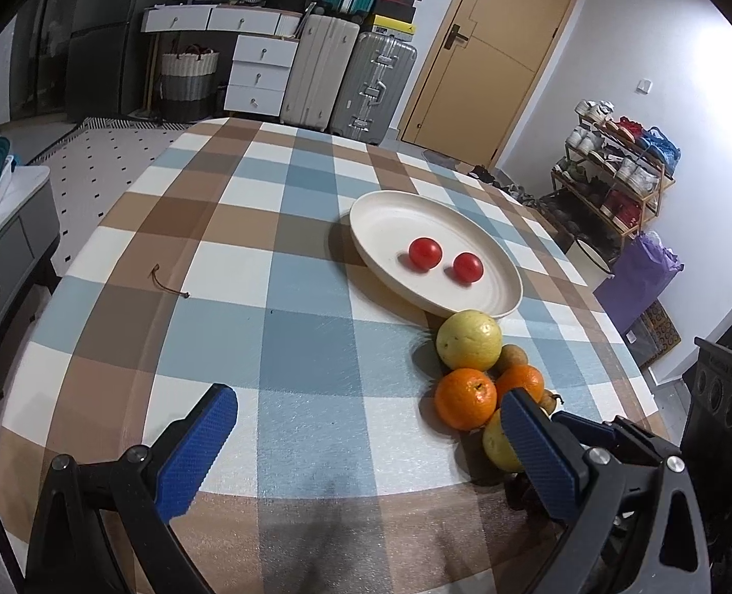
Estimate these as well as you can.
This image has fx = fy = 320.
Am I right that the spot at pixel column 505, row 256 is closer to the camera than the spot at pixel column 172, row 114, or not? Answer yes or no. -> yes
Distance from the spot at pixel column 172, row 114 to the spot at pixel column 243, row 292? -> around 1888 mm
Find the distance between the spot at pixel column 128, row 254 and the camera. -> around 201 mm
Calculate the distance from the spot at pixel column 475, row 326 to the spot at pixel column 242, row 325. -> around 157 mm
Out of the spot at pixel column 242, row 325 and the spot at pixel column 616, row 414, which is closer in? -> the spot at pixel column 242, row 325
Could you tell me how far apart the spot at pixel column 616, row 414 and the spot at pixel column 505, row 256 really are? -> around 239 mm
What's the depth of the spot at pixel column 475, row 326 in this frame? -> around 207 mm
